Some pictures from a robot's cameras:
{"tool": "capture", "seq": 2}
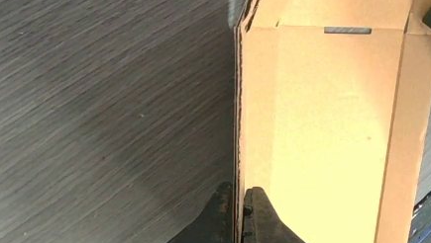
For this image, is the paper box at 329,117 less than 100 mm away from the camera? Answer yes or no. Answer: no
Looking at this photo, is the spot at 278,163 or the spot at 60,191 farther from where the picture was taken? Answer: the spot at 278,163
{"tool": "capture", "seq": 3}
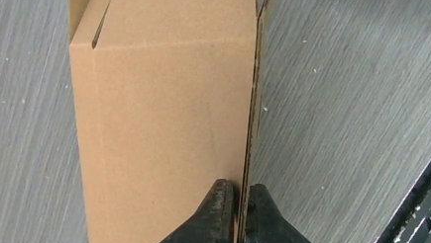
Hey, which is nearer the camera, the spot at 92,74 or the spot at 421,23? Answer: the spot at 92,74
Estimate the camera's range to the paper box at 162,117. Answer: 159 mm
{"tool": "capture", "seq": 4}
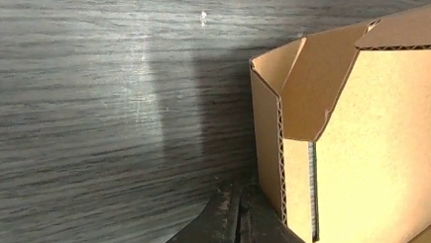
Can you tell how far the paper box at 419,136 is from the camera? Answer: 207 mm
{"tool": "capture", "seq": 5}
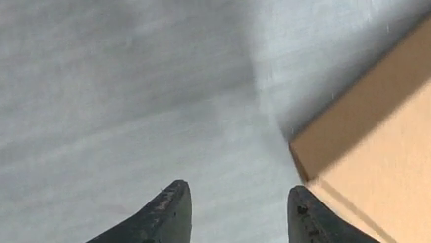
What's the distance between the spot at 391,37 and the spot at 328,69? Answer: 29 mm
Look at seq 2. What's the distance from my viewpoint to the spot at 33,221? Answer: 222 mm
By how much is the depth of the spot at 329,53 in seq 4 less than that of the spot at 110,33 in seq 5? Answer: 33 mm
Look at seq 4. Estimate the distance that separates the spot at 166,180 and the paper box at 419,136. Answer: 139 mm
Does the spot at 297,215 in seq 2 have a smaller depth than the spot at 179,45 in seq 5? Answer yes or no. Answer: no
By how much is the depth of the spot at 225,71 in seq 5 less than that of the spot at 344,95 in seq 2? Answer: 113 mm
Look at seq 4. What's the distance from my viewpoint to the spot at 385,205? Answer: 206 mm
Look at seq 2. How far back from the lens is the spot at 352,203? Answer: 319 mm
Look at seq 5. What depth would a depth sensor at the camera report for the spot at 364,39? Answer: 175 mm
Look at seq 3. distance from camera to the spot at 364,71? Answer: 312 mm
